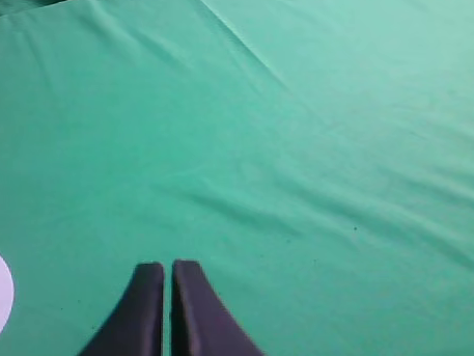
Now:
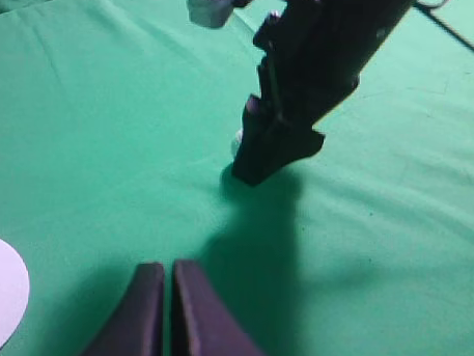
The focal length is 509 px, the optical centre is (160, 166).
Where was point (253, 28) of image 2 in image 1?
[244, 42]
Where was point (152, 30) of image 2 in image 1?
[144, 40]
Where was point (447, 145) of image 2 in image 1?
[430, 162]
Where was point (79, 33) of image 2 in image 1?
[71, 40]
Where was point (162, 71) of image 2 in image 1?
[152, 80]
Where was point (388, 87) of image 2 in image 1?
[374, 104]
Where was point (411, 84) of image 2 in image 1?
[396, 101]
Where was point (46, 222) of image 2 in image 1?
[32, 228]
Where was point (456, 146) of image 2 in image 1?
[439, 164]
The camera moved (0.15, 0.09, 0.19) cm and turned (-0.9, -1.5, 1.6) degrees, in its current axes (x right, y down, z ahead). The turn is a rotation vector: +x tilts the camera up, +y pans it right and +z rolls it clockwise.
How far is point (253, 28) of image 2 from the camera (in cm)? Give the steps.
In image 1: (244, 42)
Lens distortion: small
With the camera's turn undone = (244, 42) rotated by (0.9, 1.5, -1.6) degrees = (254, 30)
Disparity in y = 30 - 28 = 2 px, too small to triangulate
Depth by eye: about 58.7 cm
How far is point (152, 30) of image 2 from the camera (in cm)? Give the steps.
In image 1: (144, 40)
Lens distortion: small
With the camera's turn undone = (144, 40) rotated by (0.9, 1.5, -1.6) degrees = (154, 32)
Disparity in x = 154 - 152 = 2 px, too small to triangulate
Depth by eye: about 60.3 cm
